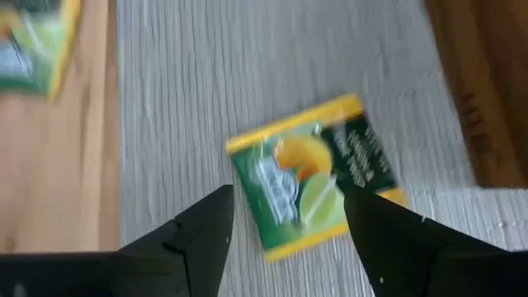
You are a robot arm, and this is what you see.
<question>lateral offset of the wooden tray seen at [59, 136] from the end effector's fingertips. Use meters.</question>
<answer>Left 0.128 meters</answer>
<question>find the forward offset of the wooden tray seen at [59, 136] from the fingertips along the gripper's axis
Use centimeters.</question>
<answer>About 4.5 centimeters</answer>
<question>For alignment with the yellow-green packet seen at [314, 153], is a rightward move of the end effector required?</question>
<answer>Yes</answer>
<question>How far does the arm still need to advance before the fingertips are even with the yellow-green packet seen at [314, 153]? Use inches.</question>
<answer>About 1.2 inches</answer>
